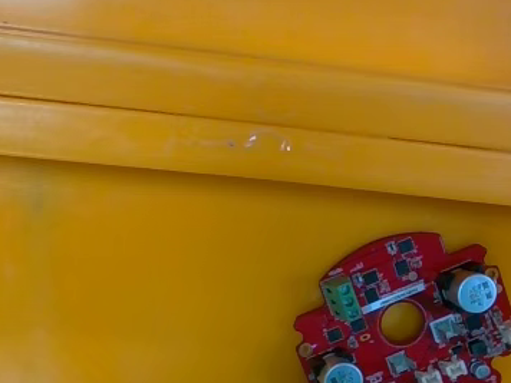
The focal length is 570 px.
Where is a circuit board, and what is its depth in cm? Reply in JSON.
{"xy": [465, 314], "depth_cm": 23.3}
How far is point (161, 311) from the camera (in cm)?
23.6
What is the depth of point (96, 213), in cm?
22.1
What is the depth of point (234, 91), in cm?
14.9
